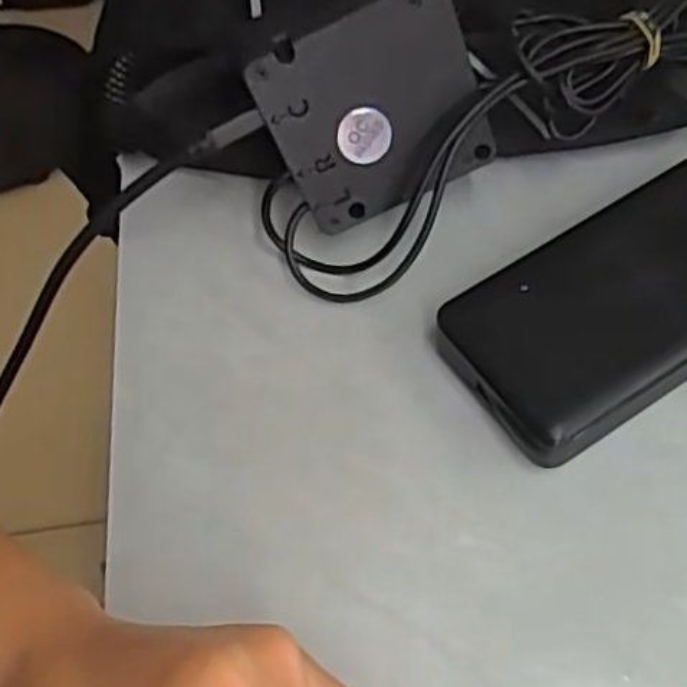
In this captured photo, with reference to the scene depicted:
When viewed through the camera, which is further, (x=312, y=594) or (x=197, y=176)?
(x=197, y=176)

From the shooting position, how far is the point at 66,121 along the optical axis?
153.9cm

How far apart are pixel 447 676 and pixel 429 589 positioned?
30 millimetres

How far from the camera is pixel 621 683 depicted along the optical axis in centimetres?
26.2

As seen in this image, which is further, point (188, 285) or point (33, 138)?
point (33, 138)

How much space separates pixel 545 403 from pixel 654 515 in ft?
0.191

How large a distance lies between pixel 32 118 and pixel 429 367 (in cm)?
138.0

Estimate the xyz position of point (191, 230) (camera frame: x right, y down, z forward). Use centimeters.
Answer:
(-6.3, -4.6, 38.4)

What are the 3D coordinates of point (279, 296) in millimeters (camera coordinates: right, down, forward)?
(-25, -18, 358)

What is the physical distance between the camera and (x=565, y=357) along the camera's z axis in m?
0.303

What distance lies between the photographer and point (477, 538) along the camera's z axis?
29.6 cm

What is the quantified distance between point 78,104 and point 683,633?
147.6 cm

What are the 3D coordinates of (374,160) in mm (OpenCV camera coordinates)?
(13, -69, 341)

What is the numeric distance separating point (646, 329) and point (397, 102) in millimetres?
123

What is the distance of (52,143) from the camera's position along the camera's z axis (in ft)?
5.003

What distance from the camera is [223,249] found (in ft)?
1.233

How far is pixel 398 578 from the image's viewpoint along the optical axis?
28.9 centimetres

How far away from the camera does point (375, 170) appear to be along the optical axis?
0.343 meters

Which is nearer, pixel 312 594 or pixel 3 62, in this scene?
pixel 312 594

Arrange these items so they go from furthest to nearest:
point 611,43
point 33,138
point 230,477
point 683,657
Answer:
point 33,138
point 611,43
point 230,477
point 683,657

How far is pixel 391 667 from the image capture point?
273 millimetres

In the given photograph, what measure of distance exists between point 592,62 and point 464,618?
0.227 m

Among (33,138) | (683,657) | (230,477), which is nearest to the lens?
(683,657)
